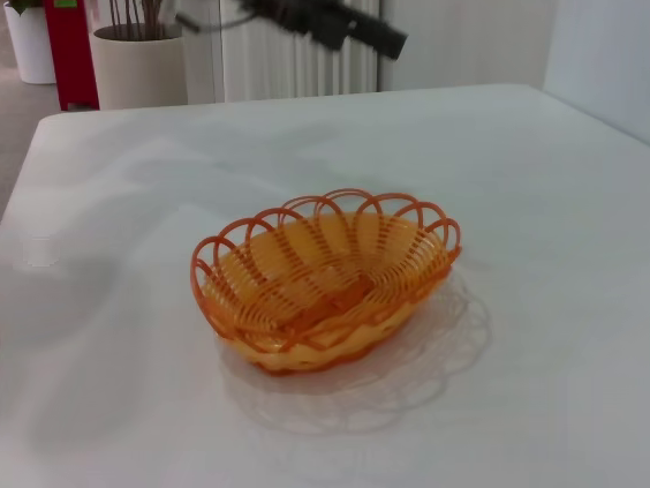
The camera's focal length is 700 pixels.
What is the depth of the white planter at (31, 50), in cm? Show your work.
True size ≈ 32.8 cm
Opposite edges: (24, 12), (37, 83)
Apparent size = √((37 − 24)² + (83 − 12)²) = 72 px
Distance from the camera = focal length × true size ÷ apparent size = 700 × 32.8 ÷ 72 = 318.9 cm
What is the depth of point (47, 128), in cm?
78.0
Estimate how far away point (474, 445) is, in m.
0.332
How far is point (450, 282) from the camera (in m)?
0.468
